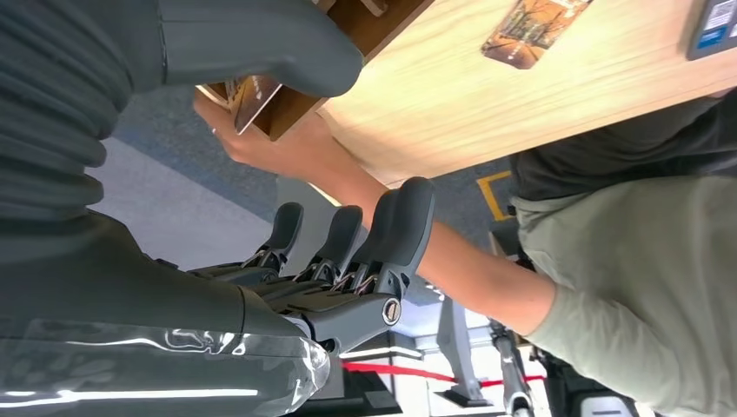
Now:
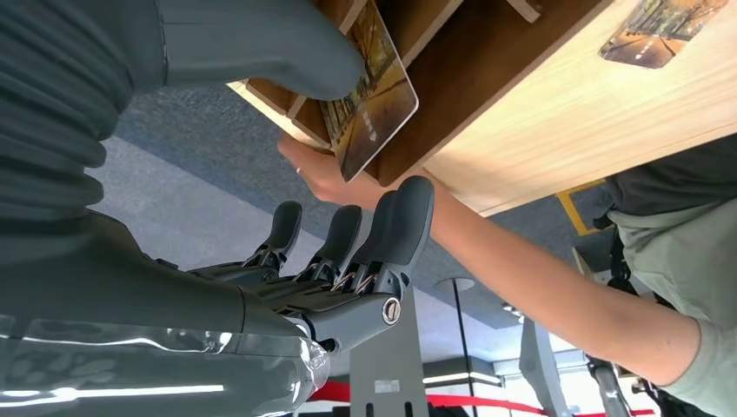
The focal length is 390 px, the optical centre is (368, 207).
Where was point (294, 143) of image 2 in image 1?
[209, 105]
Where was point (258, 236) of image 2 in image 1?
[183, 205]
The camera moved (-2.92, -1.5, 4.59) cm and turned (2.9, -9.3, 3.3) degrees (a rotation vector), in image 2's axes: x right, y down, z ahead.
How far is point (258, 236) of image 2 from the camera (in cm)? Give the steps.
Match in image 1: (183, 205)
Lens distortion: small
Without the rotation = (183, 205) rotated by (-2.9, 9.3, -3.3) degrees = (256, 233)
Disparity in y = 233 - 236 = -3 px, too small to triangulate
Depth ~ 187.7 cm
